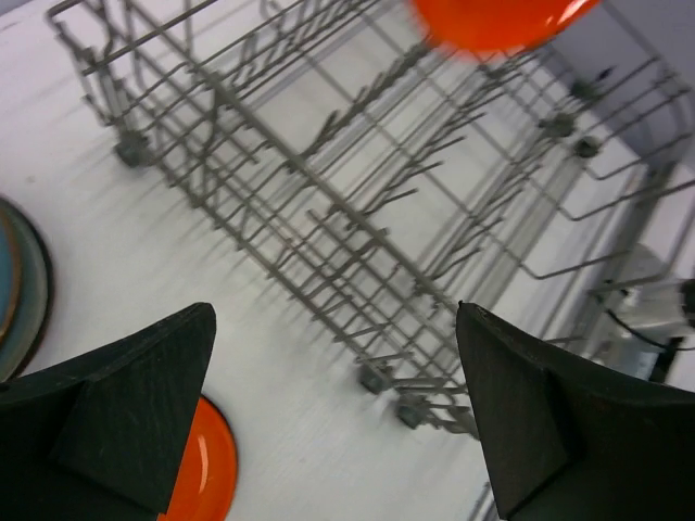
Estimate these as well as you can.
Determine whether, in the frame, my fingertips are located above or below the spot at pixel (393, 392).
above

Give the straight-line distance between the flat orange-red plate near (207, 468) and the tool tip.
roughly 294 mm

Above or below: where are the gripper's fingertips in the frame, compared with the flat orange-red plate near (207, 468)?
above

